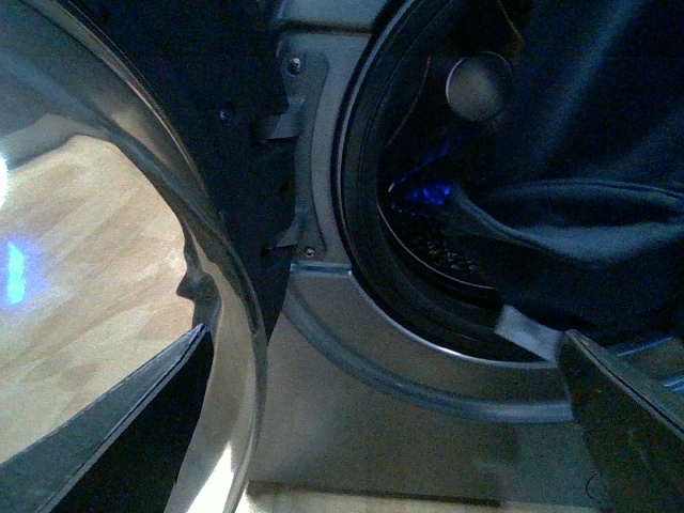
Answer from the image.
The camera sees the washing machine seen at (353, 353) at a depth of 0.443 metres.
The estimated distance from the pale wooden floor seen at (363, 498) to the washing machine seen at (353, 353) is 0.298 metres.
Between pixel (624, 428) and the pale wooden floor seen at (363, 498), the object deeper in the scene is the pale wooden floor seen at (363, 498).
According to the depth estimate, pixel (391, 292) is 0.407 metres from the camera.
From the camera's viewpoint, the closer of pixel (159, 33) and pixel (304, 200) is pixel (159, 33).
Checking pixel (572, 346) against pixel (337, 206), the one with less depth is pixel (572, 346).
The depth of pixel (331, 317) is 0.418 metres.
